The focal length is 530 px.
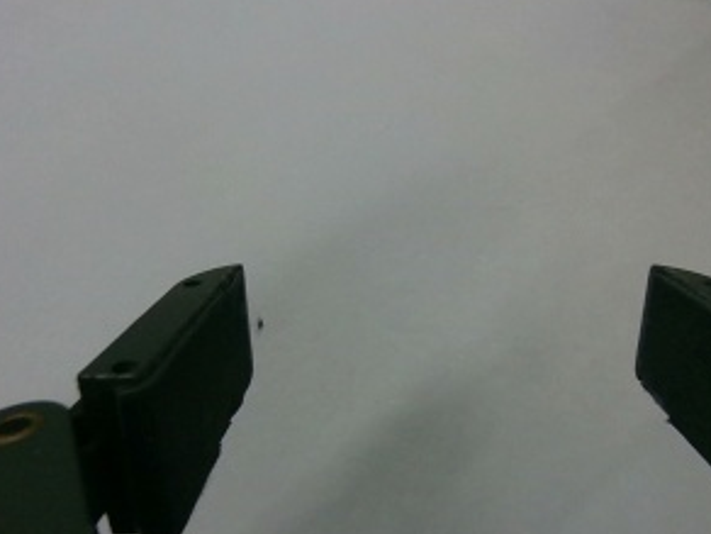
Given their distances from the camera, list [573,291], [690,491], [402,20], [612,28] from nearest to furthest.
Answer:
[690,491] → [573,291] → [612,28] → [402,20]

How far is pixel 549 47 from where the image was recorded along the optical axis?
21.3 centimetres

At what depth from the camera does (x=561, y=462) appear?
0.129 m

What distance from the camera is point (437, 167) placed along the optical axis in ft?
0.612

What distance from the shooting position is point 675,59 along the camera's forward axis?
0.197 metres

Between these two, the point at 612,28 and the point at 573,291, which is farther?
the point at 612,28

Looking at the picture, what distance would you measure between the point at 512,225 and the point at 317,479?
9.6 cm

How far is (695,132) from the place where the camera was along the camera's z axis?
17.7cm

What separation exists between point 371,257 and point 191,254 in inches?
2.41

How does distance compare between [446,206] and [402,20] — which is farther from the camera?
[402,20]

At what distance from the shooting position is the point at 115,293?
0.585 feet

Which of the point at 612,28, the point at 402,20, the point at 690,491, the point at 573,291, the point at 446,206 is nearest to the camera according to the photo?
the point at 690,491

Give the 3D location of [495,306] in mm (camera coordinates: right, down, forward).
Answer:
(42, 12, 154)

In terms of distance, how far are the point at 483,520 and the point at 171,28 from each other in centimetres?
24.9

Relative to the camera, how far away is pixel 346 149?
0.197 metres

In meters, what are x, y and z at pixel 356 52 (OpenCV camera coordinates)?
(0.001, -0.093, 0.228)

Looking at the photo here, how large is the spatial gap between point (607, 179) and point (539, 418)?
0.287ft

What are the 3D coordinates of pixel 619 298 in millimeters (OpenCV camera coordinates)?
(78, 9, 149)

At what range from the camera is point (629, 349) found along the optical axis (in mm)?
141

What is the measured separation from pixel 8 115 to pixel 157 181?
88 mm

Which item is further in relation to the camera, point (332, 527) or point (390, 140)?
point (390, 140)

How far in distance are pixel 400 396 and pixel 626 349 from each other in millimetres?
64

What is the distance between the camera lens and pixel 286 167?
19.7 cm
